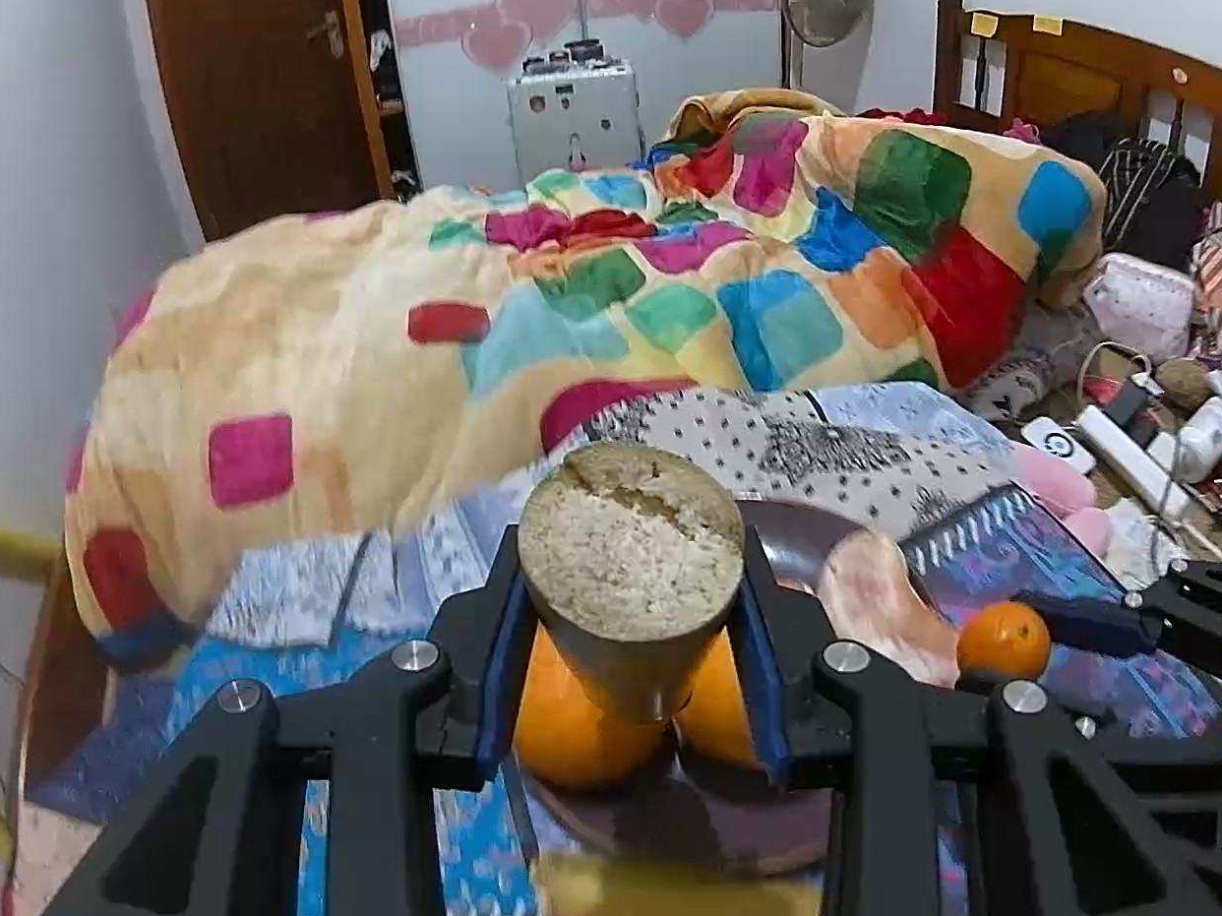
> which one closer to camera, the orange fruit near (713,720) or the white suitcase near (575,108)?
The orange fruit.
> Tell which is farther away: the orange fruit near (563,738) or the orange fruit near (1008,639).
The orange fruit near (563,738).
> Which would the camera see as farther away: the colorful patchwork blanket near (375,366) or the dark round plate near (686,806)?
The colorful patchwork blanket.
